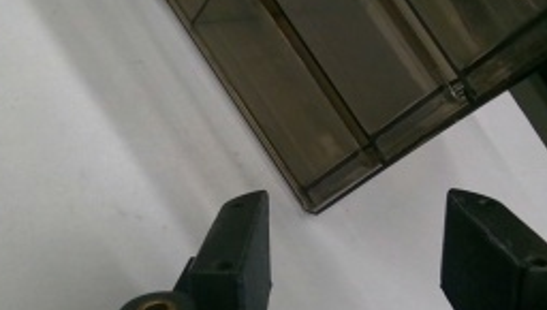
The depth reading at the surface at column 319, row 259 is 15.5 cm.
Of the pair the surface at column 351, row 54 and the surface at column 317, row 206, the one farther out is the surface at column 317, row 206.
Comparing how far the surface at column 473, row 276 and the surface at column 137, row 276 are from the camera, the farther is the surface at column 137, row 276.
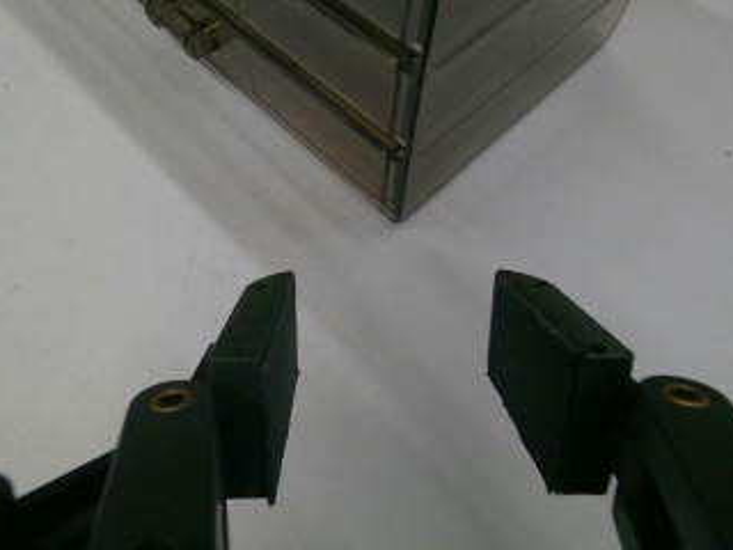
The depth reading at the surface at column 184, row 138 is 19.4 cm.
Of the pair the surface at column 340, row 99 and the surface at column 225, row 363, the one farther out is the surface at column 340, row 99.
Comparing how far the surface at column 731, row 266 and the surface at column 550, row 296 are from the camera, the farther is the surface at column 731, row 266.
